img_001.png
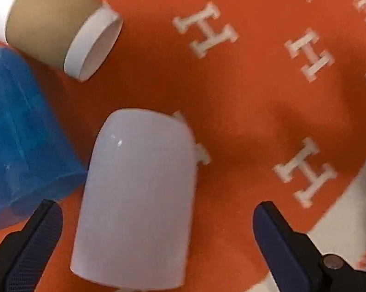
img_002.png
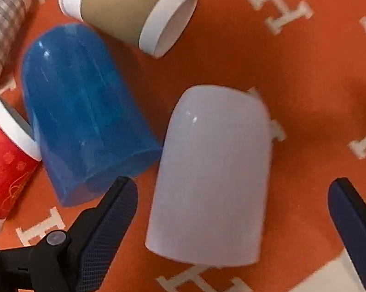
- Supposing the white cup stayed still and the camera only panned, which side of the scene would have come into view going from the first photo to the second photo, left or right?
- Left.
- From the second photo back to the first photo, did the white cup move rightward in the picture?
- No.
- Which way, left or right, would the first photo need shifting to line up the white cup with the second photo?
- Right.
